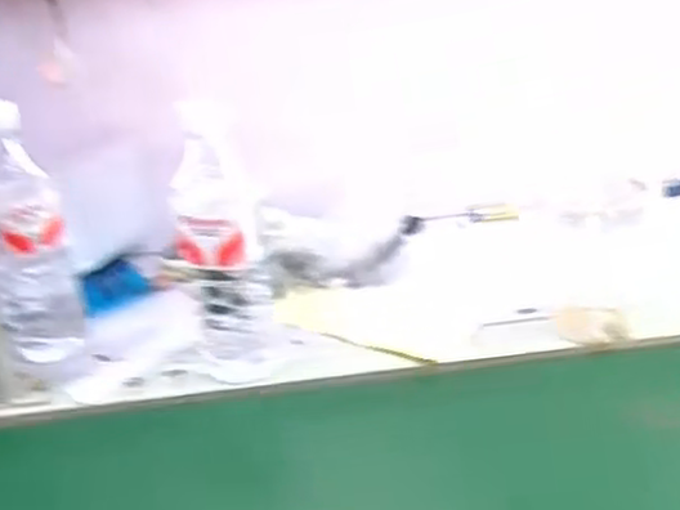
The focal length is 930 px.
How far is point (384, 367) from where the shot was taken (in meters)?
0.74

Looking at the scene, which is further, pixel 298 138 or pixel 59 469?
pixel 298 138

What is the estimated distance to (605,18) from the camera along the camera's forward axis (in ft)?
3.33

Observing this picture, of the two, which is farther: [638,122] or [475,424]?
[638,122]

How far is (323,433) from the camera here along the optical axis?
34.85 inches

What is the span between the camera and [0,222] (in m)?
0.74

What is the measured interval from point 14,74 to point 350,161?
36.3cm

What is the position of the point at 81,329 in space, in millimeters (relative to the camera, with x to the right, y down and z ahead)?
(-242, 70, 849)

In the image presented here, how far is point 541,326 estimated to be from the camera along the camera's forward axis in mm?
755

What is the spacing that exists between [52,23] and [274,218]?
0.28m

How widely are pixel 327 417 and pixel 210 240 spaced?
0.899ft

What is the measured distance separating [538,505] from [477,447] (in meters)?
0.08

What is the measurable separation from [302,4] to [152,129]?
0.660 ft

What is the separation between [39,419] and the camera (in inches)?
28.41

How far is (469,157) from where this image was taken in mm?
1018

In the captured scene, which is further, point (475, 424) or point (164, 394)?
point (475, 424)

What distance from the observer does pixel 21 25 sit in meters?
0.79

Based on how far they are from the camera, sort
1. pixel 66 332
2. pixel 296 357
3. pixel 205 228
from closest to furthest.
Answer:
1. pixel 205 228
2. pixel 296 357
3. pixel 66 332

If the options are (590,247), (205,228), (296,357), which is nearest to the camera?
(205,228)

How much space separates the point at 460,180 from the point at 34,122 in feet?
1.48

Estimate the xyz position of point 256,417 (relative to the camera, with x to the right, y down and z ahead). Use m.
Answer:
(-0.080, 0.155, 0.868)

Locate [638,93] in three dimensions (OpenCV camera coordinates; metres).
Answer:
(0.314, -0.170, 1.020)

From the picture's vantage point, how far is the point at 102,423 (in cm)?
82.7
